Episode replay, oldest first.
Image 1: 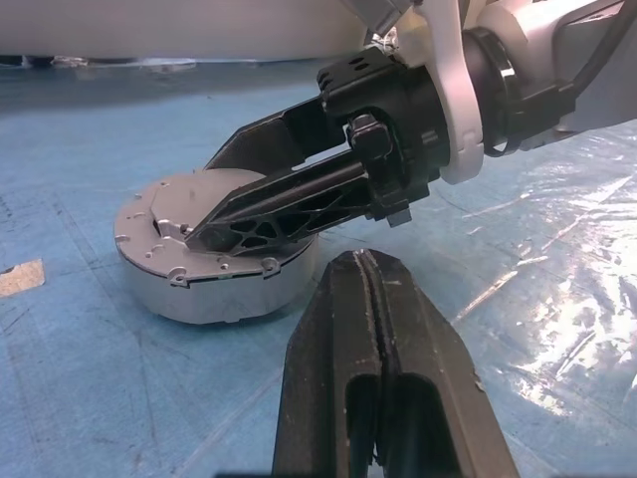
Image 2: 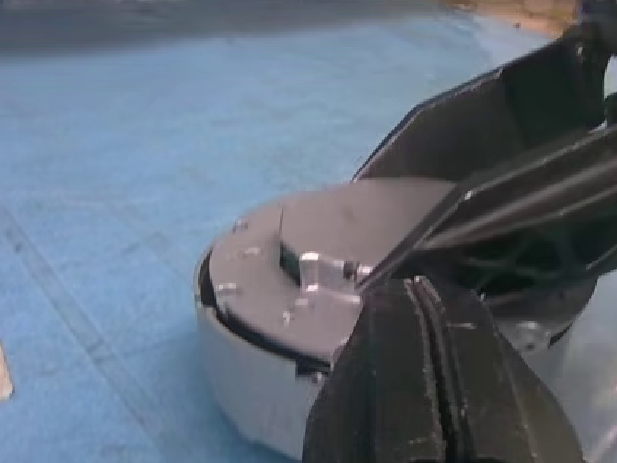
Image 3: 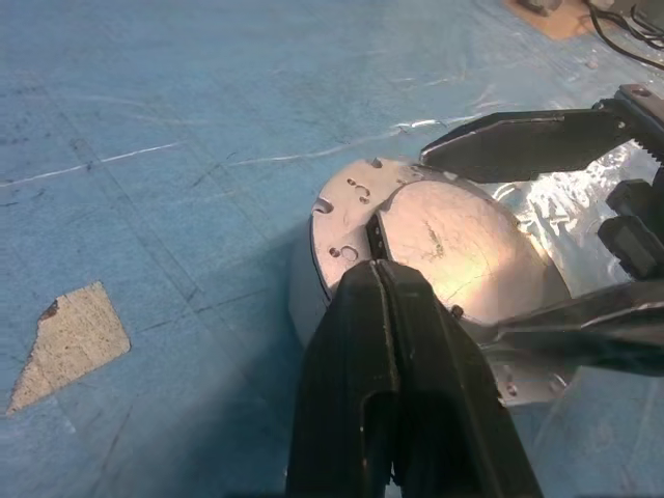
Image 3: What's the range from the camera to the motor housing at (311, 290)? Approximately 0.114 m
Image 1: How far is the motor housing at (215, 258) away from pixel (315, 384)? Approximately 0.104 m
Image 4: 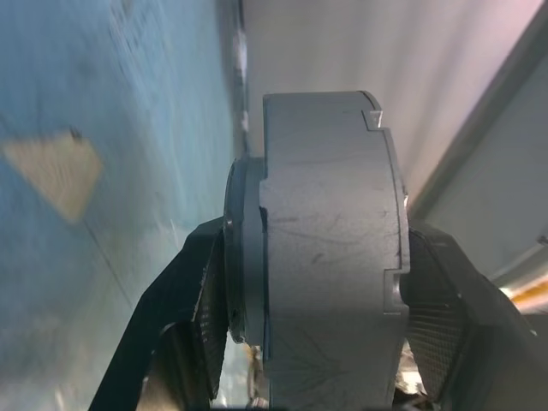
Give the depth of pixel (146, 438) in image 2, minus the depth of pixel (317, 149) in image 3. -0.057 m
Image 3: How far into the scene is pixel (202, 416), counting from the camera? Approximately 0.109 m
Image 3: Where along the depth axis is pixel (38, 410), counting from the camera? Approximately 0.097 m
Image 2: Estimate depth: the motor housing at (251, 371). Approximately 0.118 m
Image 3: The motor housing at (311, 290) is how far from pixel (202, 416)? Approximately 0.044 m
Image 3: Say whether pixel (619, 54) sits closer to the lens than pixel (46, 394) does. No
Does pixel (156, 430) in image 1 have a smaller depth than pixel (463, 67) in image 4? Yes
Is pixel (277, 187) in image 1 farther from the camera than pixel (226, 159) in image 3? No
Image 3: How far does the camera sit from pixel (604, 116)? Approximately 0.142 m
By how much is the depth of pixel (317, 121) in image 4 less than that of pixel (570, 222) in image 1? 0.195 m
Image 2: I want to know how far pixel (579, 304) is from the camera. Approximately 0.110 m
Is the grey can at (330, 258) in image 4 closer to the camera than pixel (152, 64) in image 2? Yes
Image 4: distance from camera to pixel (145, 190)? Approximately 0.136 m
